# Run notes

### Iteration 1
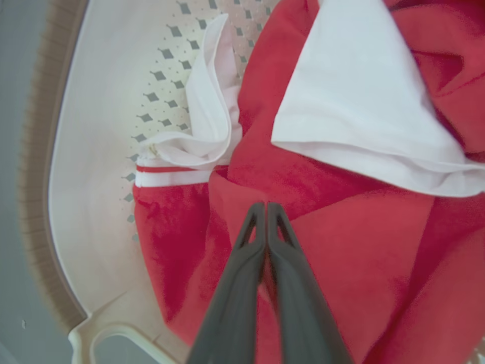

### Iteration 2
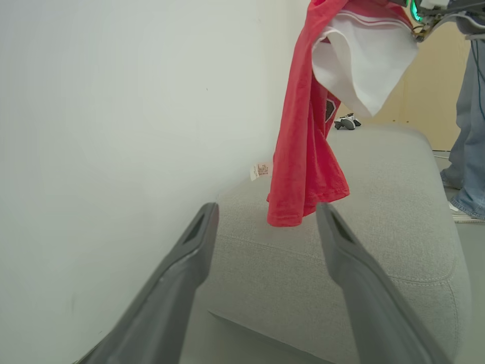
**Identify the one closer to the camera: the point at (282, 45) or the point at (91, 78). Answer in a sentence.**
The point at (91, 78) is closer.

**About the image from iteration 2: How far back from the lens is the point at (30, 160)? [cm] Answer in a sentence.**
The camera is 53.8cm from the point at (30, 160).

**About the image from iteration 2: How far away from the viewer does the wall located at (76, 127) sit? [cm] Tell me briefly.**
Close to 60.0cm.

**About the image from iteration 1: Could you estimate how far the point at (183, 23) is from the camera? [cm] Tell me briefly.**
14.9cm or so.

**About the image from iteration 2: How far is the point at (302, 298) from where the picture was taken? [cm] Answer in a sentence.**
The depth is 42.6cm.

